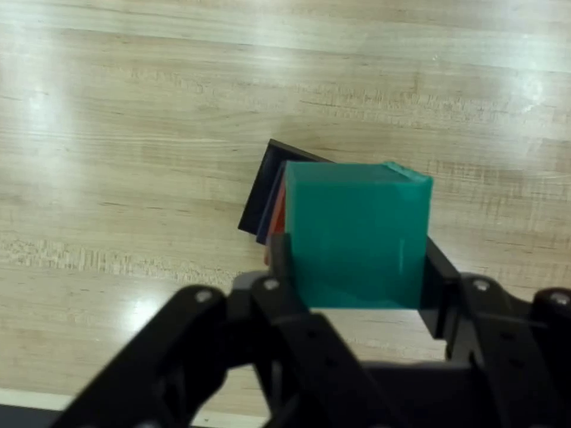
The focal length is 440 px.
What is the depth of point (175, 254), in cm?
39.7
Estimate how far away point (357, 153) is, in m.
0.371
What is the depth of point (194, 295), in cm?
11.5
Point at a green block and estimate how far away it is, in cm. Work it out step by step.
Pixel: (357, 216)
Edges: (290, 235), (426, 235)
Apparent size = 426 - 290 = 136 px
Physical size: about 4.5 cm
Distance = focal length * physical size / apparent size = 440 * 4.5 / 136 = 14.6 cm
